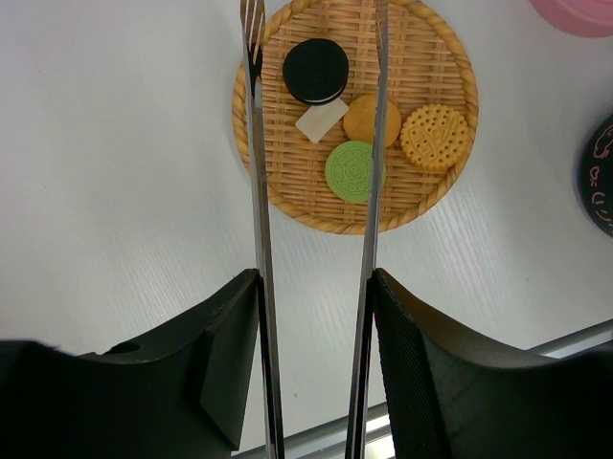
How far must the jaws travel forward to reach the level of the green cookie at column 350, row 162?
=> 5.2 inches.
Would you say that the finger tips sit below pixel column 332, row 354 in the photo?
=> No.
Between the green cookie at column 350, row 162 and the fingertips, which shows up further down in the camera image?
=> The fingertips.
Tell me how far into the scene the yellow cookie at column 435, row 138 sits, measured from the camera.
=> 10.5 inches.
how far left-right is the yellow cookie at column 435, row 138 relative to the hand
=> Right 3.4 inches.
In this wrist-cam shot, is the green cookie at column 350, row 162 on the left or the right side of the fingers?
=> Right.
